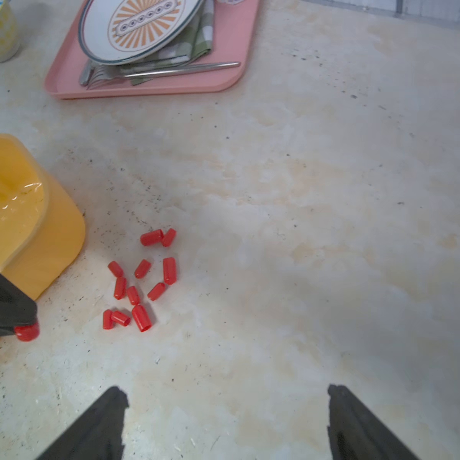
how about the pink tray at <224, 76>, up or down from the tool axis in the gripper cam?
That's a move up.
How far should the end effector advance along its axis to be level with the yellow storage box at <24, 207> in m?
0.239 metres ahead.
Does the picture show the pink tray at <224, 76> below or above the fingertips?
The pink tray at <224, 76> appears above the fingertips in the picture.
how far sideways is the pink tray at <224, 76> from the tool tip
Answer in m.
For the pink tray at <224, 76>: 0.009 metres to the left.
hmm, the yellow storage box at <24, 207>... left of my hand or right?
left
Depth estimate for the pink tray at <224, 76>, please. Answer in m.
Depth: 0.316 metres.
